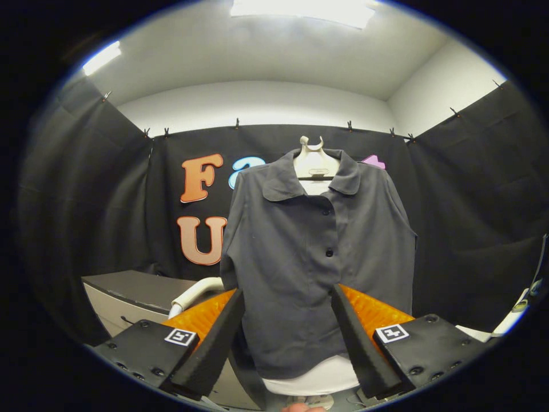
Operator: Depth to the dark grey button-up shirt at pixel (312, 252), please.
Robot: 361 millimeters
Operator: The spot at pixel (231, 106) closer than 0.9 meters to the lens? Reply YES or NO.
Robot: NO
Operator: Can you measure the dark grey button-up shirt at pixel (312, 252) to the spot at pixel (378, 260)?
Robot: 159 millimeters
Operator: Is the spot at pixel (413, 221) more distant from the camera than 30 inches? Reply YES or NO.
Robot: YES
